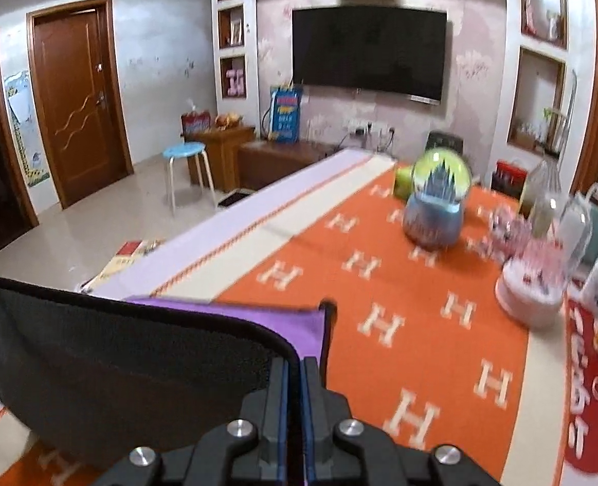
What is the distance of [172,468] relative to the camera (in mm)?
59

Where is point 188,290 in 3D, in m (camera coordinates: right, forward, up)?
(-0.144, 0.389, -0.060)

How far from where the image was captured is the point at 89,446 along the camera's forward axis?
0.135 metres

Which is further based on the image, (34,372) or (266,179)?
(266,179)

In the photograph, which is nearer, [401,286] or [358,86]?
[401,286]

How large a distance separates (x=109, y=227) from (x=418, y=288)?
235.3 centimetres

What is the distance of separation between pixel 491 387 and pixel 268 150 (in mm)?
2194

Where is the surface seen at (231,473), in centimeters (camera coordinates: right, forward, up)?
(-1.6, 5.8, -5.3)

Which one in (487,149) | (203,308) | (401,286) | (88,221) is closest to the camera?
(203,308)

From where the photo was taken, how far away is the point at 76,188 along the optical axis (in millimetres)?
2685

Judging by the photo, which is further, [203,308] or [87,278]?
[87,278]

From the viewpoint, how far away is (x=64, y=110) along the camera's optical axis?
7.689ft

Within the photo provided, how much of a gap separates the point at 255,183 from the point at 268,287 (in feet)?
6.987

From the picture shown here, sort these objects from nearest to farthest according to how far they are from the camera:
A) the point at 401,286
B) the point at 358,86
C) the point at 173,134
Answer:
the point at 401,286 < the point at 358,86 < the point at 173,134

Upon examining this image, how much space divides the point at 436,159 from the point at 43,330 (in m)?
0.517

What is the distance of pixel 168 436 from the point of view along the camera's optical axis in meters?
0.130

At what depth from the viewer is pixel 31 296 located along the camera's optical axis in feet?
0.513

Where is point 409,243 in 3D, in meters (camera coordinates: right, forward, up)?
(0.179, 0.490, 0.003)

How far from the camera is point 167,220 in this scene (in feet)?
6.999

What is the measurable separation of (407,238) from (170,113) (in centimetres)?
365.6

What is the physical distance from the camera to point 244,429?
0.070m

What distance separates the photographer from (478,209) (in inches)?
24.39

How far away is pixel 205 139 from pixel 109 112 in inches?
59.95
